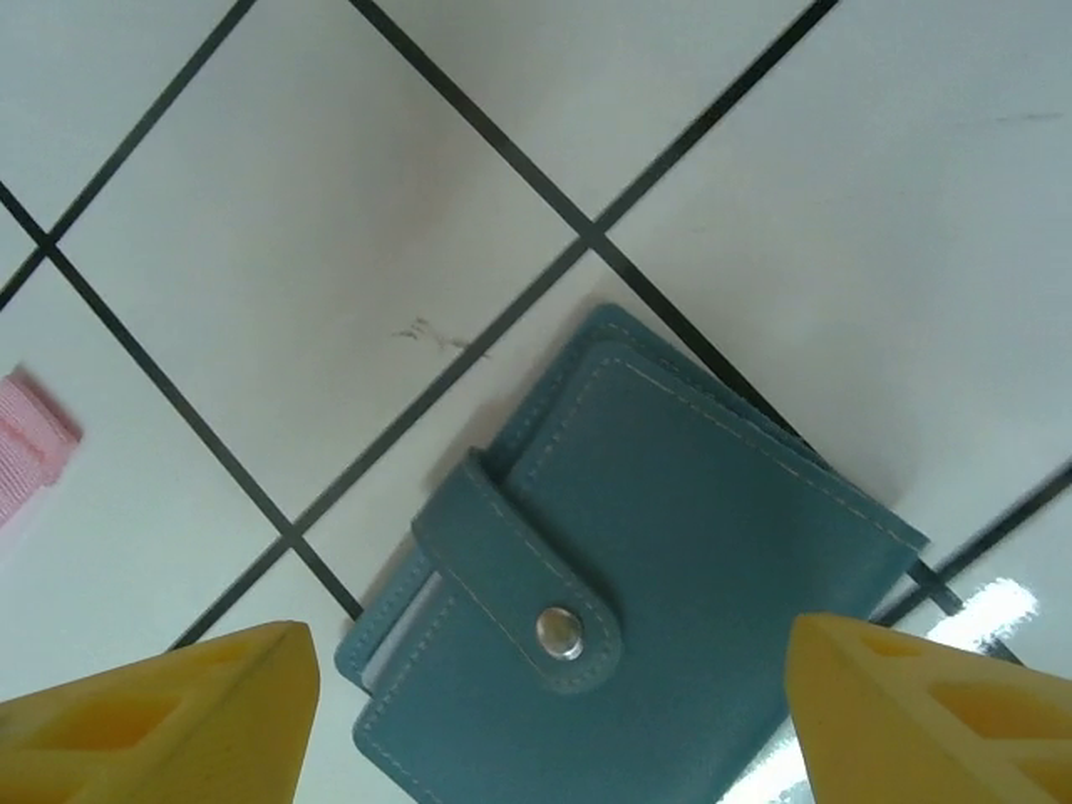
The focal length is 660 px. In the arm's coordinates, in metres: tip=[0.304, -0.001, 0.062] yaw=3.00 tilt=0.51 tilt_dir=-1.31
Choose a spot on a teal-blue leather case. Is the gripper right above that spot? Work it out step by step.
Teal-blue leather case: at (639, 503)
Where the gripper would land: (588, 586)
Error right in the picture ≈ 0.009 m
Error up in the picture ≈ 0.015 m
Picture right, in the arm's axes = (cos(yaw), sin(yaw)) = (cos(3.00), sin(3.00)) = (-0.990, 0.141)
Picture up, in the arm's axes = (-sin(yaw), cos(yaw)) = (-0.141, -0.990)
Move = error right × picture right + error up × picture up = 0.009 × (-0.990, 0.141) + 0.015 × (-0.141, -0.990) = (-0.011, -0.014) m
Target = tip + move = (0.304, -0.001) + (-0.011, -0.014) = (0.293, -0.015) m
Length of the move = √((-0.011)² + (-0.014)²) = 0.018 m
Lined up (within 0.02 m)? 0.018 < 0.02, so yes
